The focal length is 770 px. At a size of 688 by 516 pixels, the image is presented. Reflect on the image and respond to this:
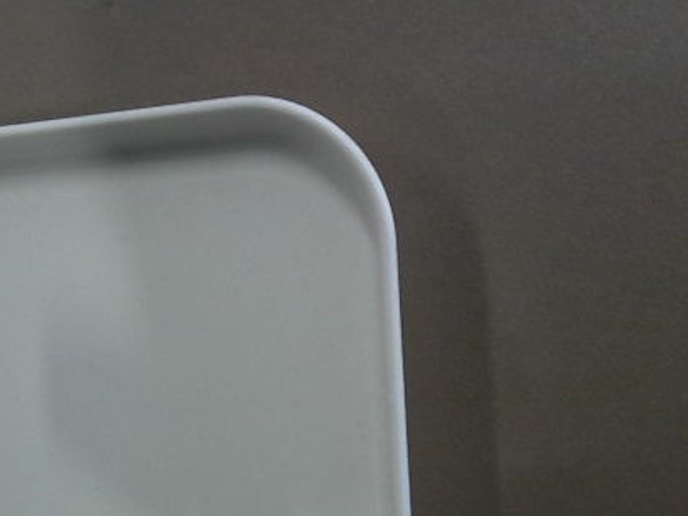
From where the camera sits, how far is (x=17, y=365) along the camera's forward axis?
21.1cm

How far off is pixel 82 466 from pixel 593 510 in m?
0.130

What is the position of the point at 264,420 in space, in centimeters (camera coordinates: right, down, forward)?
(-2.0, 4.1, 19.4)

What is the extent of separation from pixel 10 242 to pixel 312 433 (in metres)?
0.100

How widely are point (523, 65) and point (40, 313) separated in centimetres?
14.2

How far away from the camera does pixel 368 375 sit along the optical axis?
7.41 inches

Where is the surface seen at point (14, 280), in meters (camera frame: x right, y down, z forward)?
(-0.092, 0.006, 0.212)

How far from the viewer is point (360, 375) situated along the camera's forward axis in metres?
0.189

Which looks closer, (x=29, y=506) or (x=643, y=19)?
(x=643, y=19)

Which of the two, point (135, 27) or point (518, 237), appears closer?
point (518, 237)

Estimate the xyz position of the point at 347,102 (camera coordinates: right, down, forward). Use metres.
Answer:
(0.001, -0.039, 0.191)

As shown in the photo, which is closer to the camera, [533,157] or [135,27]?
[533,157]

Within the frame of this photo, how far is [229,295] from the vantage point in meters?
0.197

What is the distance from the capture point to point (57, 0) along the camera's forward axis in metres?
0.214

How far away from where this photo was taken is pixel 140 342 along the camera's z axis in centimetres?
20.3

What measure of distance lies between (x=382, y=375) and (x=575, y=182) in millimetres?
64

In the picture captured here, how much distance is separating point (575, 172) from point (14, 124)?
0.499 ft

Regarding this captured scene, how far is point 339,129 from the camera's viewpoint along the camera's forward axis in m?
0.188

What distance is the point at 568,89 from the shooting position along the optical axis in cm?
17.9

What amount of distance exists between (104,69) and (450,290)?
11.2 cm

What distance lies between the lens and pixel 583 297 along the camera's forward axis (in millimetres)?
177
